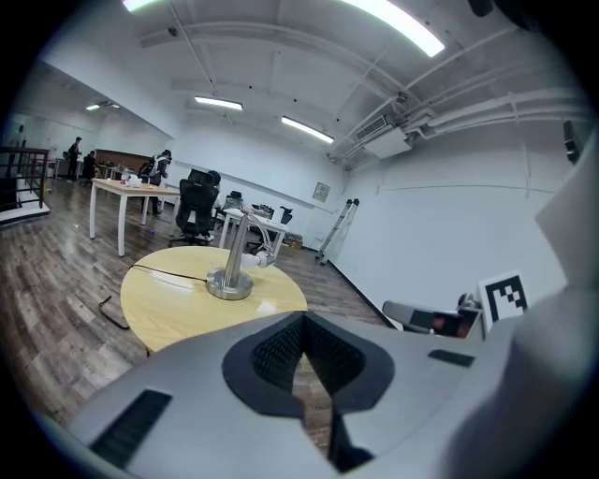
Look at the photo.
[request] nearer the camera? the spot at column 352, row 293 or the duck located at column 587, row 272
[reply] no duck in view
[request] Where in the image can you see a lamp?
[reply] column 230, row 272
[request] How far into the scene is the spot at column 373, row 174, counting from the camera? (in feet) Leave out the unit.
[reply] 10
